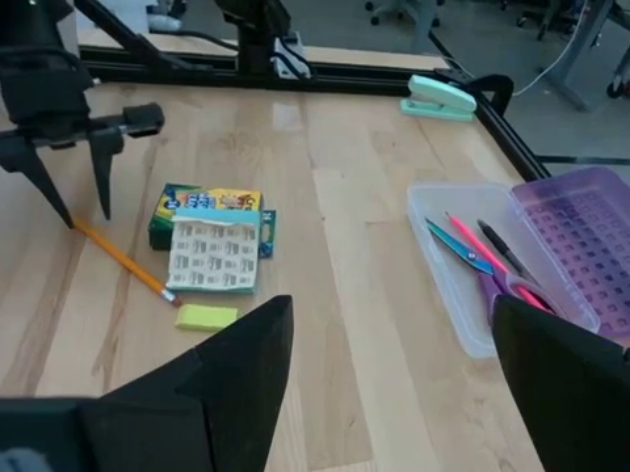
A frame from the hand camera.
**Find the depth of the point at (x=391, y=226). Use cm. Roughly is fine. Digits only.**
48

**Camera-to-point at (x=365, y=88) range, in cm? Roughly is fine. Digits only.**
69

**ok so the point at (x=540, y=152) and the point at (x=122, y=270), which one is further away from the camera in this shot**
point at (x=540, y=152)

**Which sits further from the lens, the point at (x=379, y=34) or the point at (x=179, y=320)?**
point at (x=379, y=34)

**how far apart the point at (x=379, y=34) and the point at (x=122, y=270)
Use cm. Roughly is fine. Digits only.**
316

**Estimate depth: the point at (x=620, y=109). Use cm. Roughly is fine. Digits only.**
269

